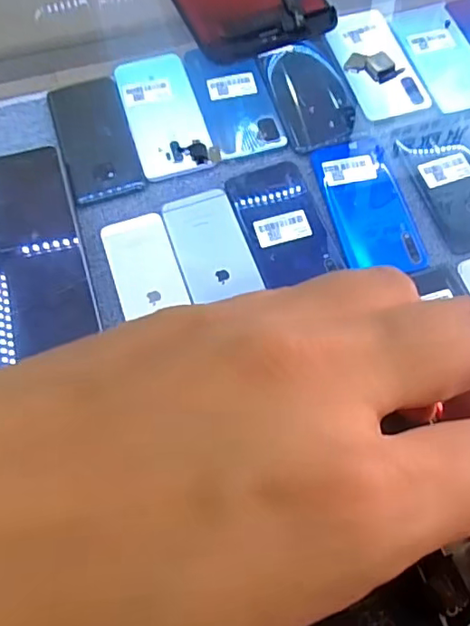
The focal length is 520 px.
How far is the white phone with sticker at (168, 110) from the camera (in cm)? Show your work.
Endpoints: (147, 58), (182, 173)
Actual size ≈ 12.6 cm
Size in the image = √((182 − 147)² + (173 − 58)²) = 120 px
Depth = focal length × actual size / size in the image = 520 × 12.6 / 120 = 54.6 cm
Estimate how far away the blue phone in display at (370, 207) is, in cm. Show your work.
Endpoints: (358, 141), (407, 274)
Actual size ≈ 13.9 cm
Size in the image = √((407 − 358)² + (274 − 141)²) = 142 px
Depth = focal length × actual size / size in the image = 520 × 13.9 / 142 = 50.9 cm
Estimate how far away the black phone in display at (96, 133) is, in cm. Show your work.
Endpoints: (79, 82), (112, 198)
Actual size ≈ 12.4 cm
Size in the image = √((112 − 79)² + (198 − 82)²) = 121 px
Depth = focal length × actual size / size in the image = 520 × 12.4 / 121 = 53.3 cm
